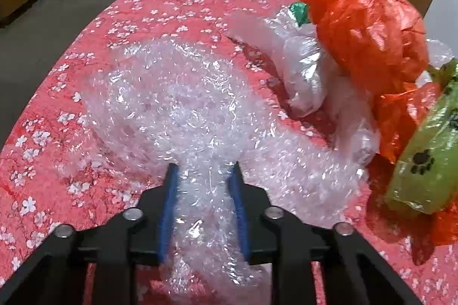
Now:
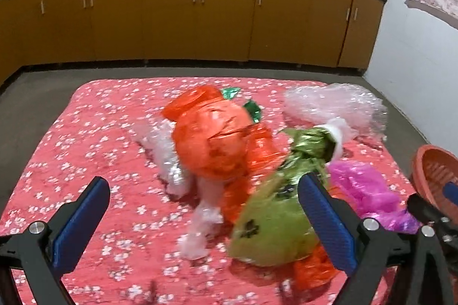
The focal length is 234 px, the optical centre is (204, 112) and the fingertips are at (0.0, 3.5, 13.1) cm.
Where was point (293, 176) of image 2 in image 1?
out of view
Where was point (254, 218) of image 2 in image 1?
[429, 148]
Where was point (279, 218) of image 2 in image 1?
[450, 153]
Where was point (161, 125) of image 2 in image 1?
[275, 18]
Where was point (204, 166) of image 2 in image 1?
[392, 65]
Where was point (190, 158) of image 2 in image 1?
[371, 52]
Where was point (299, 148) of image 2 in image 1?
out of view
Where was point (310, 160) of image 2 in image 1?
out of view
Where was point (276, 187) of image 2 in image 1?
[447, 115]
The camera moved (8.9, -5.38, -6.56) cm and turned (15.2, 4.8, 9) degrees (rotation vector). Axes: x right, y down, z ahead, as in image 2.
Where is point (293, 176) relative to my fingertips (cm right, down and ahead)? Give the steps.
Match in image 1: out of view, so can't triangulate
Depth ~ 16.0 cm
Right of the camera ~ 6.5 cm
Down from the camera ~ 4.8 cm
Offset = (right, down, depth) - fingertips = (6.5, 4.8, 16.0) - (0.0, 3.5, 13.1) = (6.5, 1.3, 2.9) cm
Would the fingertips close on that exact spot? no
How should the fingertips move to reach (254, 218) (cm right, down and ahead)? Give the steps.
Match in image 1: (429, 148)
Lens distortion: too large to triangulate
Depth ~ 15.4 cm
Right of the camera ~ 3.6 cm
Down from the camera ~ 7.7 cm
Offset = (right, down, depth) - fingertips = (3.6, 7.7, 15.4) - (0.0, 3.5, 13.1) = (3.6, 4.2, 2.3) cm
Would the fingertips close on that exact spot? no
